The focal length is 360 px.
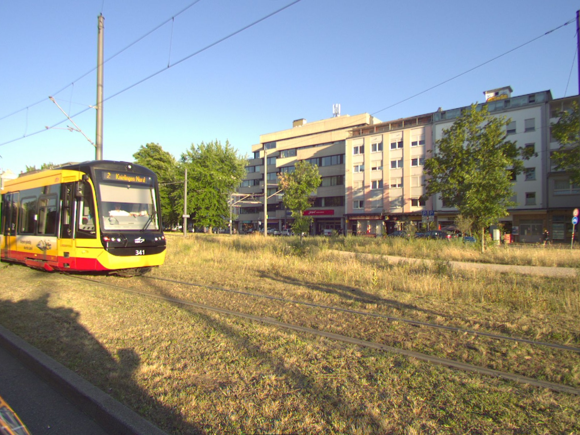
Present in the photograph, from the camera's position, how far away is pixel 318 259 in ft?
51.2

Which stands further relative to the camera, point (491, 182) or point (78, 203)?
point (491, 182)

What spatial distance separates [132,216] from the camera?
39.2 feet

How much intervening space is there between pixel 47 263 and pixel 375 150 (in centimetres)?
5351

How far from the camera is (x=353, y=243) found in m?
24.5

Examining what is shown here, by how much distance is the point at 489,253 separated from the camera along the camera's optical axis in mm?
16966

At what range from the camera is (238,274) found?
11.7 meters

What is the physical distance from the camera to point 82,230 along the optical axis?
10083 millimetres

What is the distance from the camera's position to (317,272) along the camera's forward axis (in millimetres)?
12301

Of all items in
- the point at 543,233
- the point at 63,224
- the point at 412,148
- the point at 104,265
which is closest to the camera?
the point at 104,265

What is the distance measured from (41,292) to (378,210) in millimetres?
53883

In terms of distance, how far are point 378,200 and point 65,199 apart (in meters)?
51.9

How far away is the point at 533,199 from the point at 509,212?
33.7 metres

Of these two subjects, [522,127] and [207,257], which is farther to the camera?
[522,127]

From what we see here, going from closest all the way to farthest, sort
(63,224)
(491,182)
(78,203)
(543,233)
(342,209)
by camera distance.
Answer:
(63,224)
(78,203)
(491,182)
(543,233)
(342,209)

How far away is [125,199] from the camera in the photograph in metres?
11.0

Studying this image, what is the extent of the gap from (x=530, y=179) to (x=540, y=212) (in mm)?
4140

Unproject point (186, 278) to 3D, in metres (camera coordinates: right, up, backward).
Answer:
(-3.05, -1.75, -10.50)

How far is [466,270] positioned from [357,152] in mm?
51010

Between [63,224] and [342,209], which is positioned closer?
[63,224]

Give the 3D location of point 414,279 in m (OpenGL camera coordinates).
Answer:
(3.70, -1.78, -10.90)

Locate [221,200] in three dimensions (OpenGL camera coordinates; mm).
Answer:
(-11906, 2831, -62001)

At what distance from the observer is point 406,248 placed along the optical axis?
19898 millimetres
